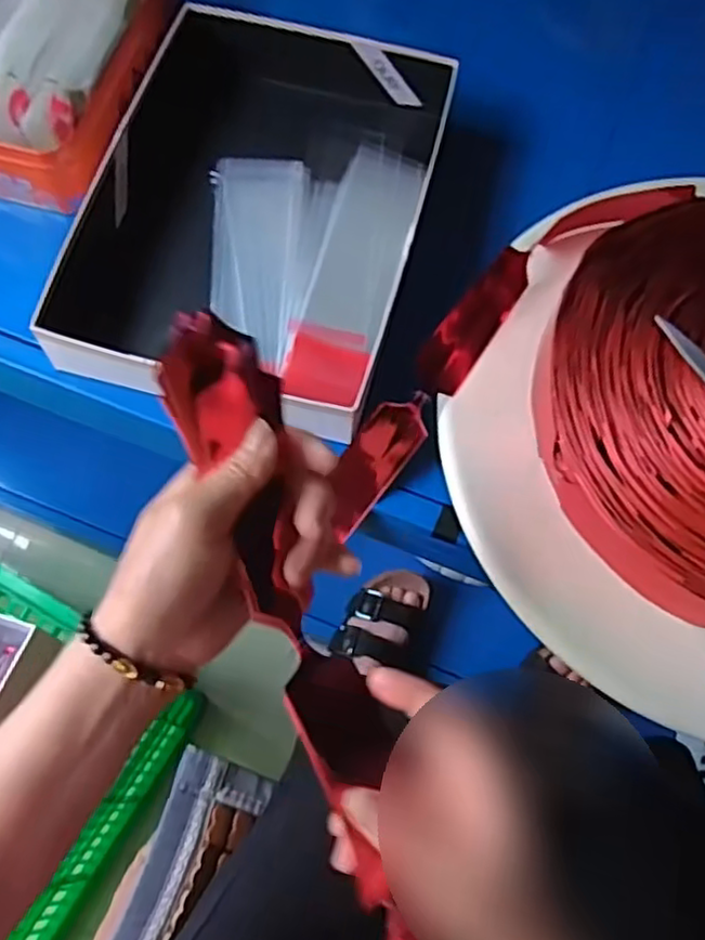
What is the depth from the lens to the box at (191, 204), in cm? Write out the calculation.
Edge pixels: (258, 15), (155, 393)
True span parallel to the image plane: about 28.8 cm
Span in the image = sqrt((258 - 155)^2 + (393 - 15)^2) = 392 px
Focal length: about 720 px
Distance = focal length * true span / span in the image = 720 * 28.8 / 392 = 52.9 cm
